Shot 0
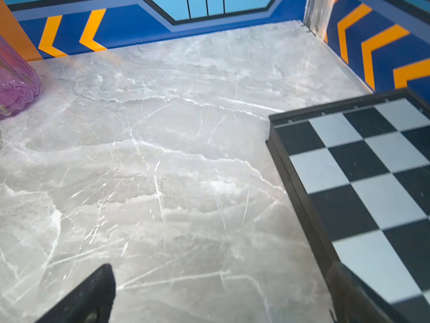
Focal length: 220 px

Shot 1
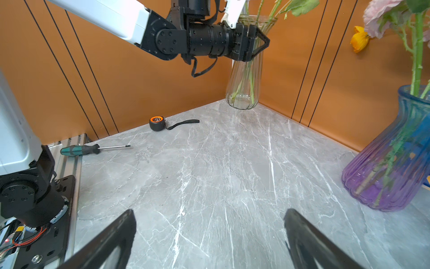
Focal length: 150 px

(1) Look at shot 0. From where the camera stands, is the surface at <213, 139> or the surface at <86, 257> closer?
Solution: The surface at <86, 257> is in front.
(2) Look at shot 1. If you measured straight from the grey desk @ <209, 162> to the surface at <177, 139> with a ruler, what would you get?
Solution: ~15.6 centimeters
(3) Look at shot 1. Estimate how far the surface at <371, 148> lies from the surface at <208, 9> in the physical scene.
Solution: Just about 41.9 centimeters.
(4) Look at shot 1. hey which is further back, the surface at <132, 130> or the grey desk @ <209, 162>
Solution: The surface at <132, 130> is further away.
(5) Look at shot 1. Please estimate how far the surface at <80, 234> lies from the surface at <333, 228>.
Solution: 49.8 centimeters or so.
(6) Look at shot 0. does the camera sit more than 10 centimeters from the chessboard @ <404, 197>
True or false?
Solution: True
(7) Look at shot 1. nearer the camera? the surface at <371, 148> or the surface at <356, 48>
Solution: Going with the surface at <371, 148>.
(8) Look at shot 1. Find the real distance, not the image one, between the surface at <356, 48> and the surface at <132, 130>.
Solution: It comes to 73.2 centimeters.
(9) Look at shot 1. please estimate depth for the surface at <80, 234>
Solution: 30.0 centimeters, roughly.
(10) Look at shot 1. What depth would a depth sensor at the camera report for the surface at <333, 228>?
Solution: The surface at <333, 228> sits about 29.3 centimeters away.
